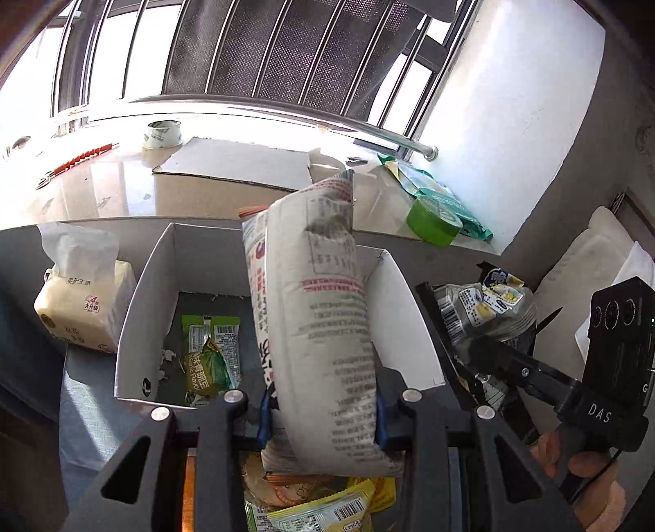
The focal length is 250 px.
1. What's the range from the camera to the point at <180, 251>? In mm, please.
271 millimeters
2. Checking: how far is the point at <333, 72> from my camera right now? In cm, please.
50.1 centimeters
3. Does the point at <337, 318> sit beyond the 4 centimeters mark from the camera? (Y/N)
Y
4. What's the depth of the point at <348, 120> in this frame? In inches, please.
24.3 inches
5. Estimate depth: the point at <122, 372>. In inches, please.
5.2 inches
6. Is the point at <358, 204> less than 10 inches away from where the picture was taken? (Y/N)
N
